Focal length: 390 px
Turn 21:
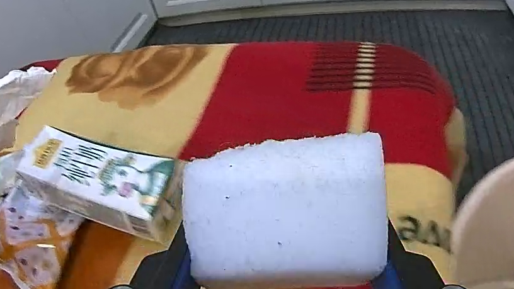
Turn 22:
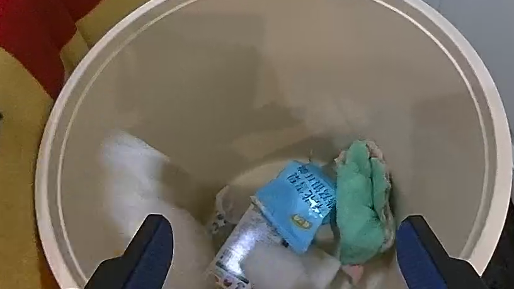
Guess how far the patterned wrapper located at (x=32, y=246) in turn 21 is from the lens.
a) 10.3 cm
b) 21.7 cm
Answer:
b)
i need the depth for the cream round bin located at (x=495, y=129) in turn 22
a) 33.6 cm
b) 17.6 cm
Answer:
b)
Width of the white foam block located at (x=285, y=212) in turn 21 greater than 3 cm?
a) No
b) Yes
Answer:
b)
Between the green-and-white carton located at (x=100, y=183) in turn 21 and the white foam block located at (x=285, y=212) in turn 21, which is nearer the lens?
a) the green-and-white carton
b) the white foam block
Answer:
b)
